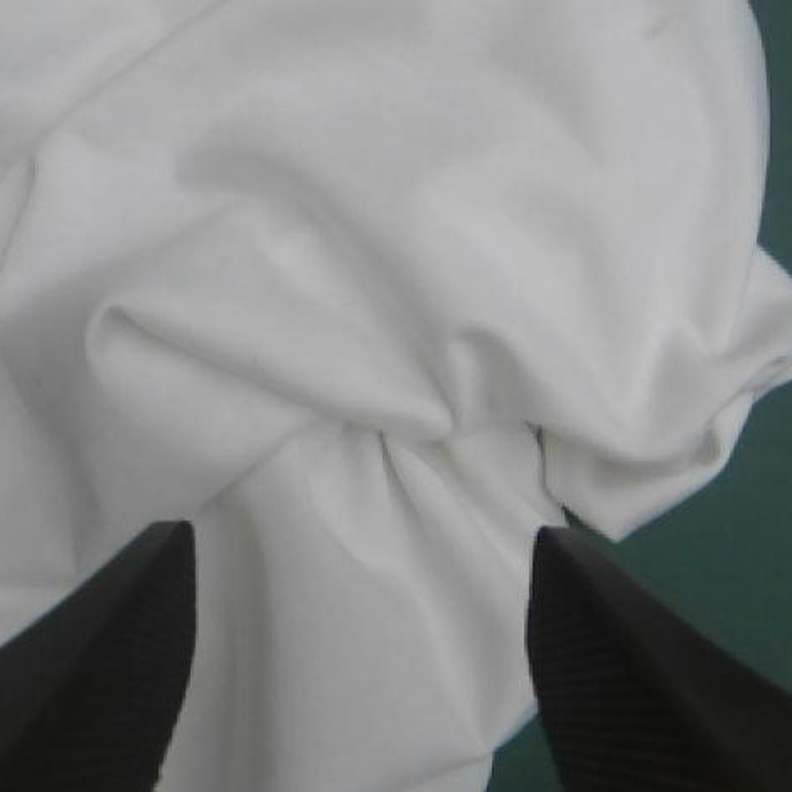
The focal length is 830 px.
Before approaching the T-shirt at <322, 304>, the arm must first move 1.0cm left and 1.1cm up.
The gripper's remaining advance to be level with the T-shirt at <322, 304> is 10.8cm.
